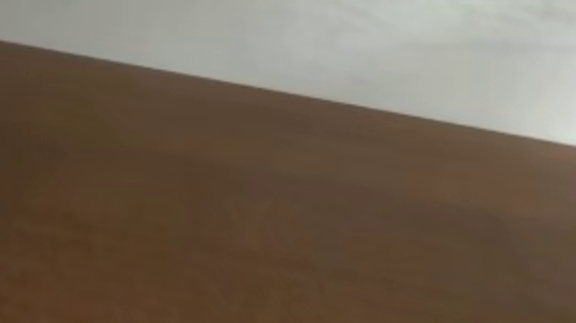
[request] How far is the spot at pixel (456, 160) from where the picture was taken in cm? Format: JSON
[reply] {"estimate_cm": 56.0}
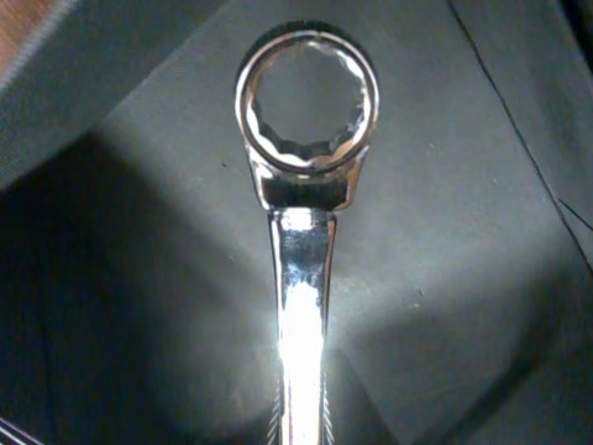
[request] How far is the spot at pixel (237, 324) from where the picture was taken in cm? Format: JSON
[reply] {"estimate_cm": 19.8}
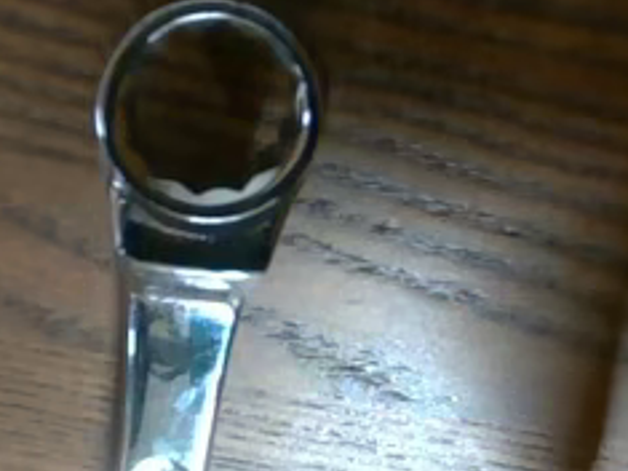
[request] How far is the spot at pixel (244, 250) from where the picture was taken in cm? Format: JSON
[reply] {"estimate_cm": 7.9}
